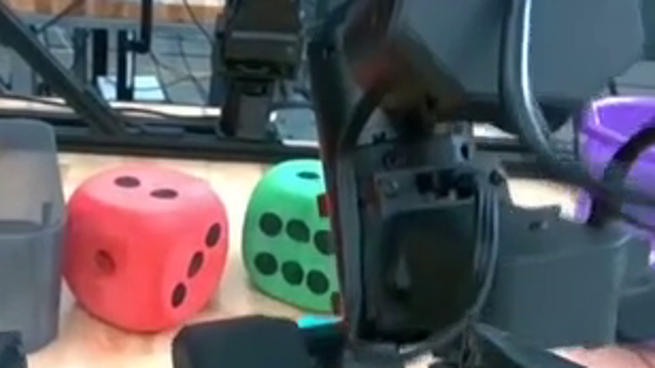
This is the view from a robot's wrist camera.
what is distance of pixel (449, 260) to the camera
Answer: Around 220 millimeters.
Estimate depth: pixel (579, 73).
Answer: Around 188 millimeters.
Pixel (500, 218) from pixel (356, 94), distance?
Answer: Around 61 millimeters.
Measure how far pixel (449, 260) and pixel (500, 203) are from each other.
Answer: Around 29 millimeters.
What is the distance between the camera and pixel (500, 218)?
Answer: Around 223 millimeters.
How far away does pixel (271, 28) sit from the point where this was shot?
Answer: Around 639 millimeters.
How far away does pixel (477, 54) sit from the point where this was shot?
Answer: Around 184 millimeters.
